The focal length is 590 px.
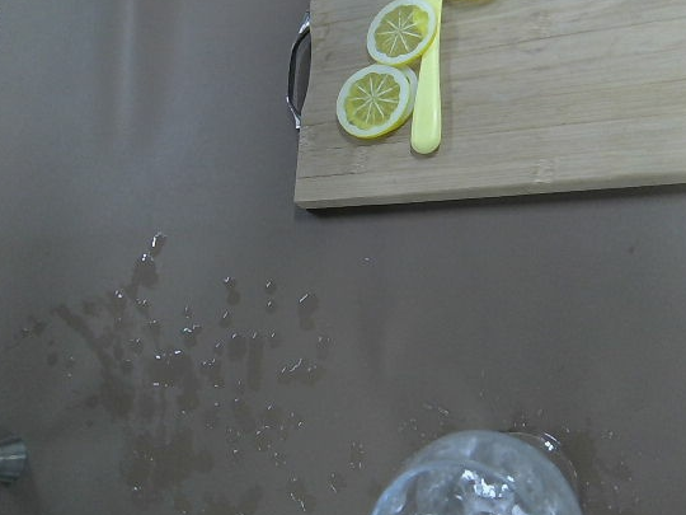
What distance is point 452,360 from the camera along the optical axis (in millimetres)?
396

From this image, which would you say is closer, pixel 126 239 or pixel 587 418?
pixel 587 418

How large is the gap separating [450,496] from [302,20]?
1.433 feet

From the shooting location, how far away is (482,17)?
43.0 cm

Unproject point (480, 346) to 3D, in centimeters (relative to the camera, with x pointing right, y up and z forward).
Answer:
(9.2, -6.0, 39.1)

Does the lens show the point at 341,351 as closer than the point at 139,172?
Yes

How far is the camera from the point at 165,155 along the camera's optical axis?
0.541m

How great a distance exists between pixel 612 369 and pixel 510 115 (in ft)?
0.594

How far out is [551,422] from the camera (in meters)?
0.363

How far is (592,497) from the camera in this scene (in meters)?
0.344

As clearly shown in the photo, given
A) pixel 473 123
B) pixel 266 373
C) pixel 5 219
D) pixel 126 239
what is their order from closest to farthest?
pixel 473 123
pixel 266 373
pixel 126 239
pixel 5 219

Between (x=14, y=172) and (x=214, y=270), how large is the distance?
283mm

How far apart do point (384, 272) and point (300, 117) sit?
0.478 ft

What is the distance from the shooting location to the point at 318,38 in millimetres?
484

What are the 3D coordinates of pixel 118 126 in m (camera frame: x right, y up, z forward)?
(-0.217, 0.127, 0.573)

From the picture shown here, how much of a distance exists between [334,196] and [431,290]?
0.102 m

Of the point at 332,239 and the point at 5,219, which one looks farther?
the point at 5,219

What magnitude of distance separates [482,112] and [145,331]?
325mm

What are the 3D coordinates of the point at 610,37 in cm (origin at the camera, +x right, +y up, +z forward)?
(18.0, 14.8, 39.0)

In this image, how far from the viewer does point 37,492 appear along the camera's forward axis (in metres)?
0.505

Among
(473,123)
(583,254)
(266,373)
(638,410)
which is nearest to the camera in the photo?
(638,410)

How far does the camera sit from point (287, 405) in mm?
436

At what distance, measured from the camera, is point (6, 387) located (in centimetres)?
54.8
